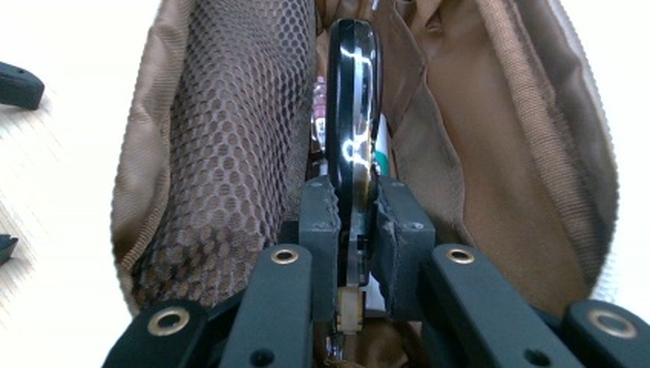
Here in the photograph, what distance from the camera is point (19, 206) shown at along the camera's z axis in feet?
0.550

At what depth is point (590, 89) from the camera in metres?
0.069

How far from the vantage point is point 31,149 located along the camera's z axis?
18.3 centimetres

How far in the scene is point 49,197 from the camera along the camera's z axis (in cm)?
17.0

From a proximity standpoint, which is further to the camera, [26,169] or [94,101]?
[94,101]

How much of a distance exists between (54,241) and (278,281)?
0.508 ft

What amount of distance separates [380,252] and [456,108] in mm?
56

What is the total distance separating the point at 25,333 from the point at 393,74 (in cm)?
19.7

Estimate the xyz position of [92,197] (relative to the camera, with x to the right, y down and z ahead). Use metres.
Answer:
(-0.119, 0.007, 0.170)

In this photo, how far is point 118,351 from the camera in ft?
0.163

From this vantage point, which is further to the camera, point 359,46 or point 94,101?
point 94,101

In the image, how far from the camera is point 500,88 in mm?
90

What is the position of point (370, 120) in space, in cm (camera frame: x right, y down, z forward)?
(1.3, -1.7, 9.2)

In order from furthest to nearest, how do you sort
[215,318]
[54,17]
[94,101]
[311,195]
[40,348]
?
[54,17] > [94,101] > [40,348] > [311,195] > [215,318]

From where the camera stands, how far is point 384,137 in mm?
162

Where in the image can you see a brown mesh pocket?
(230, 138)

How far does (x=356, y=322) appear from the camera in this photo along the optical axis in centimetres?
9.1

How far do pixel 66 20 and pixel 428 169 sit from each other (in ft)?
0.886
